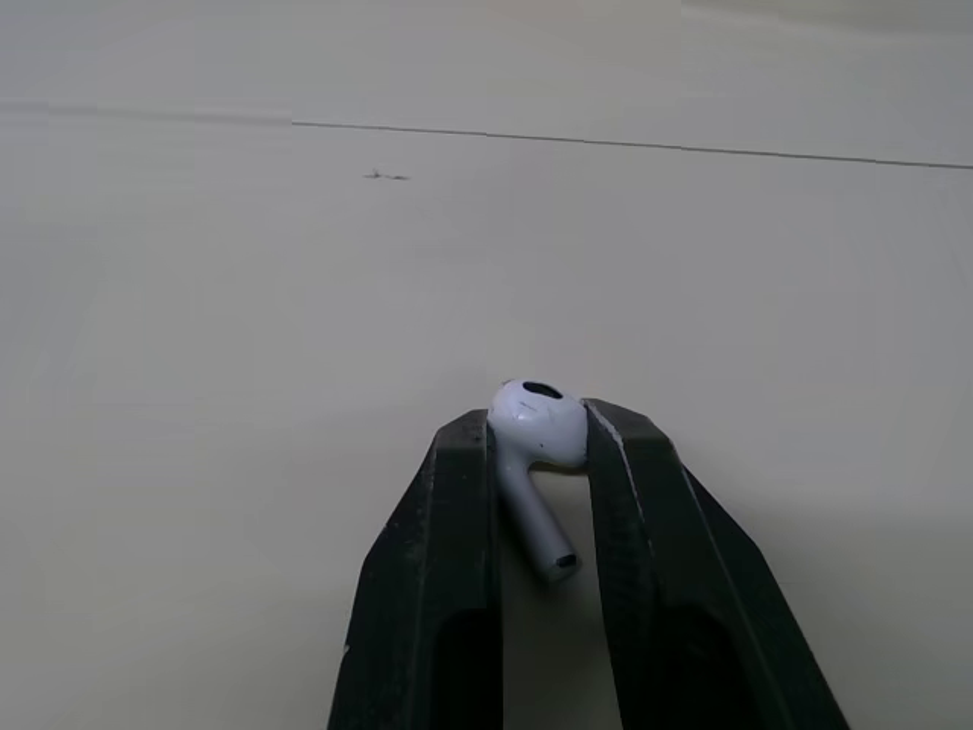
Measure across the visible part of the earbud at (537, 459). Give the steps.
True span ~ 3.0 cm
Edges: (537, 382), (537, 572)
Span in pixels = 572 - 382 = 190 px
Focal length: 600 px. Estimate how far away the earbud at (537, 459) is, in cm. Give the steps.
Depth = focal length * true span / span in pixels = 600 * 3.0 / 190 = 9.5 cm
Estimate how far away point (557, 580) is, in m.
0.081
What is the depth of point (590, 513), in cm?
9.2
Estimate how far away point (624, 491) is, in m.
0.074
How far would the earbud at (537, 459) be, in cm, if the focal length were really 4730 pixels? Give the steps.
Depth = focal length * true span / span in pixels = 4730 * 3.0 / 190 = 74.7 cm
